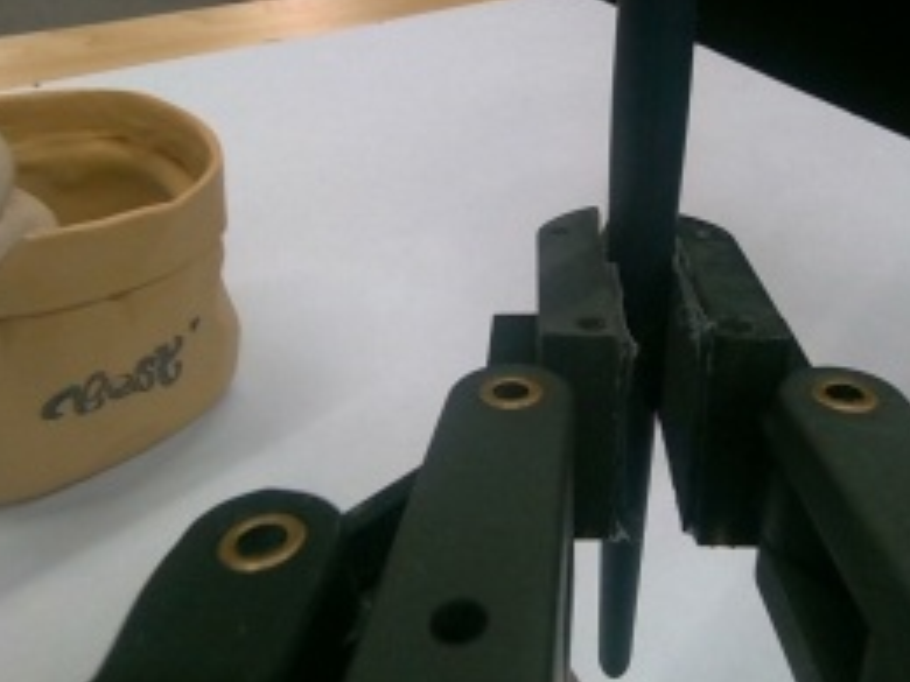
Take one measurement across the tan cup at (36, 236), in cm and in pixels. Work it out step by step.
True span ≈ 9.8 cm
Opposite edges: (14, 97), (75, 481)
Apparent span = √((75 − 14)² + (481 − 97)²) = 389 px
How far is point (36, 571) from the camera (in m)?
0.17
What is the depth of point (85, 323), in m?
0.17
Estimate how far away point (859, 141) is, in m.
0.47
